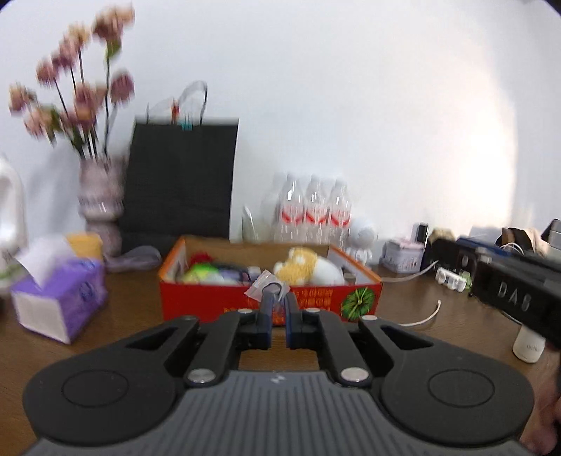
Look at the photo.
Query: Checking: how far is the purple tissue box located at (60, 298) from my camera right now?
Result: 224 mm
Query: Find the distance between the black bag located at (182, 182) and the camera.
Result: 539 mm
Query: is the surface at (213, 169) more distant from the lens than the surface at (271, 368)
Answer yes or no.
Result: yes
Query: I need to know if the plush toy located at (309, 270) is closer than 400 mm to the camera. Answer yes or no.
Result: no
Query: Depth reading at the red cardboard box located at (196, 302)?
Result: 332 mm
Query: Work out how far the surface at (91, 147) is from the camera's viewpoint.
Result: 481 mm
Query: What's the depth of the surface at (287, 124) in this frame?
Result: 644 mm
